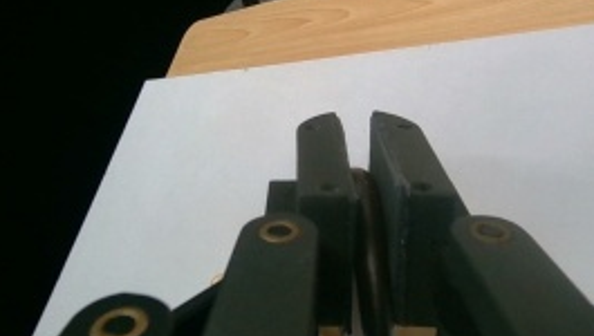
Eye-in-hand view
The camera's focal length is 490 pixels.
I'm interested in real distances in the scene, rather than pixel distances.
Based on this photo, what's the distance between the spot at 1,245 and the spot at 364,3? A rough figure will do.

~102cm

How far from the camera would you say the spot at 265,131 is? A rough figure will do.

~41cm

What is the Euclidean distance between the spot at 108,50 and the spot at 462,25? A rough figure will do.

~109cm

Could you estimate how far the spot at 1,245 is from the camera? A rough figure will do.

~109cm

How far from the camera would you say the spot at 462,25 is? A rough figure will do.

~33cm

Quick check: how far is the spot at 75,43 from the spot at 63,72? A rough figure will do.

~8cm

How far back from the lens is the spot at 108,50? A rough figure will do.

~122cm

